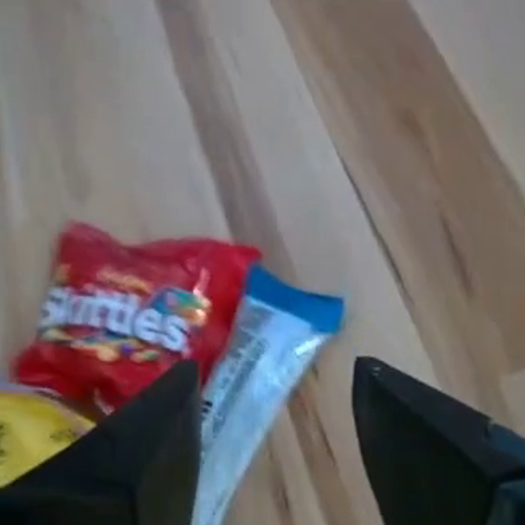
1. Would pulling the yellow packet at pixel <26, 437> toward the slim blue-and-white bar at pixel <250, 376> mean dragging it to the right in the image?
Yes
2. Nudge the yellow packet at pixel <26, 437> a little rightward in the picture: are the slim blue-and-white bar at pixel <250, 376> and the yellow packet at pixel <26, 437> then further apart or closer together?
Closer together
